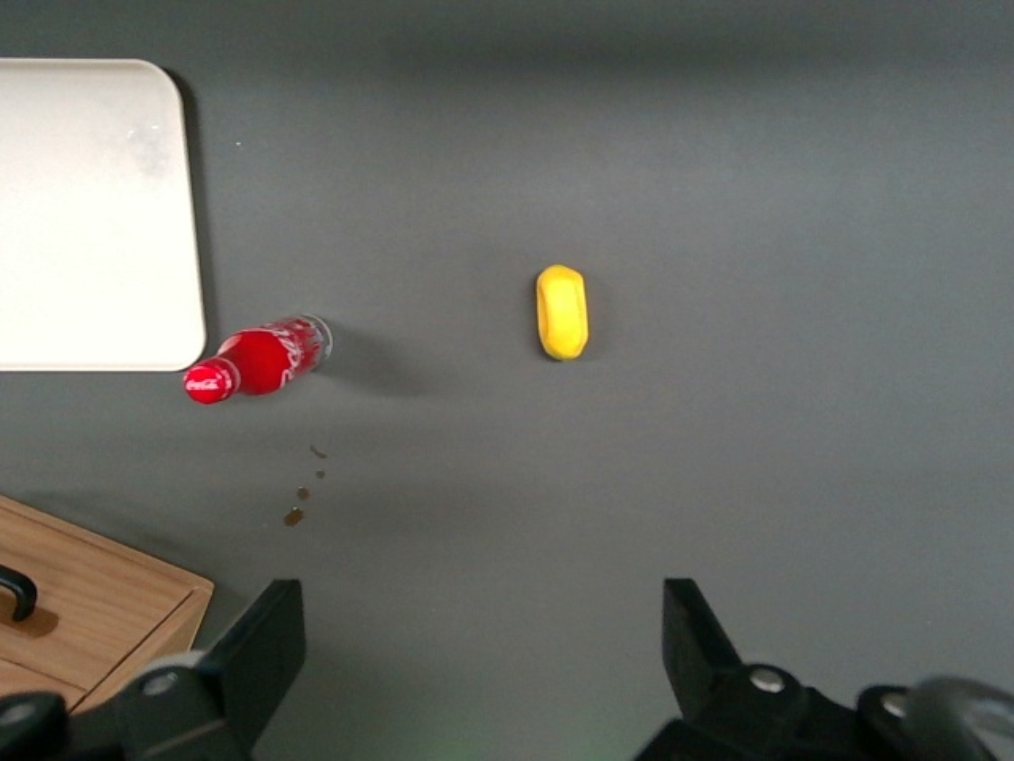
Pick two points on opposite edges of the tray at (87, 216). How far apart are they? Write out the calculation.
Real span ≈ 27.2 cm
Edge pixels: (103, 61), (103, 370)
Span in pixels = 370 − 61 = 309 px
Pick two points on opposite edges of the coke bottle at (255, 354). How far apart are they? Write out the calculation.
Real span ≈ 5.2 cm
Edge pixels: (249, 328), (266, 394)
Span in pixels = √((266 − 249)² + (394 − 328)²) = 68 px
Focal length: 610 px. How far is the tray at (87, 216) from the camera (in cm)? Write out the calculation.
Depth = focal length × real span ÷ span in pixels = 610 × 27.2 ÷ 309 = 53.7 cm
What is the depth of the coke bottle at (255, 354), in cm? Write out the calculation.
Depth = focal length × real span ÷ span in pixels = 610 × 5.2 ÷ 68 = 46.6 cm
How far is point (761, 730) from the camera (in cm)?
8.2
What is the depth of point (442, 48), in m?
0.52
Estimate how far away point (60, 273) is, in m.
0.56
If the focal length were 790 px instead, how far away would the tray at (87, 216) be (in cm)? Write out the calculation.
Depth = focal length × real span ÷ span in pixels = 790 × 27.2 ÷ 309 = 69.5 cm
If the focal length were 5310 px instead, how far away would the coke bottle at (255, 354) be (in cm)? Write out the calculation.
Depth = focal length × real span ÷ span in pixels = 5310 × 5.2 ÷ 68 = 406.1 cm
